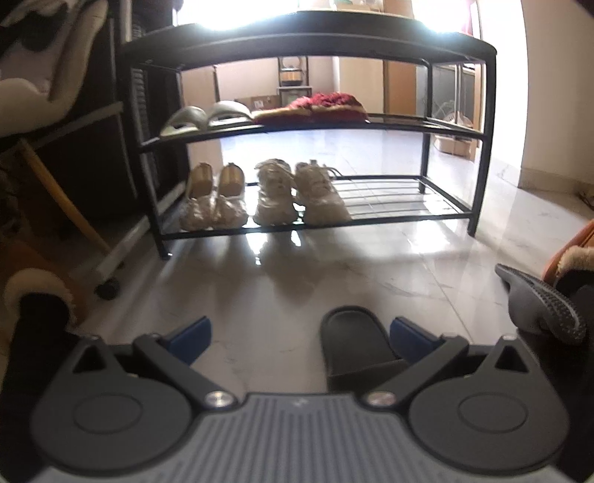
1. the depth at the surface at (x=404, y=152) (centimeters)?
143.1cm.
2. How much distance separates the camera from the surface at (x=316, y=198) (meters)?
0.551m.
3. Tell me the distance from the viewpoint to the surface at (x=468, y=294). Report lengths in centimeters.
43.5cm.
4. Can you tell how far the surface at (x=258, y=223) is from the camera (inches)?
22.6in.
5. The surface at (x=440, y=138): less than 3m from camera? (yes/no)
Yes.
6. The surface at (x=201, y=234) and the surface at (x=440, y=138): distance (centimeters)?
153.9cm.
